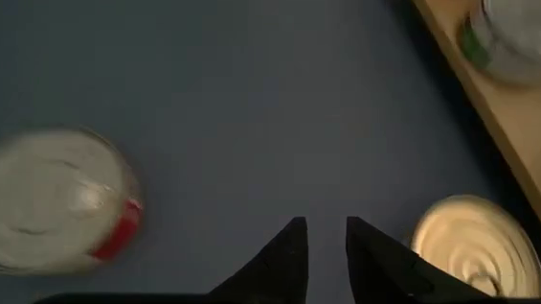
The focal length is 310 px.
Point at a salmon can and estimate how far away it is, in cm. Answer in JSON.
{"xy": [65, 205], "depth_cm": 17.1}
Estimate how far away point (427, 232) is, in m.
0.186
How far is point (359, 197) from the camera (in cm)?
23.3
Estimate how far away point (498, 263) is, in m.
0.188
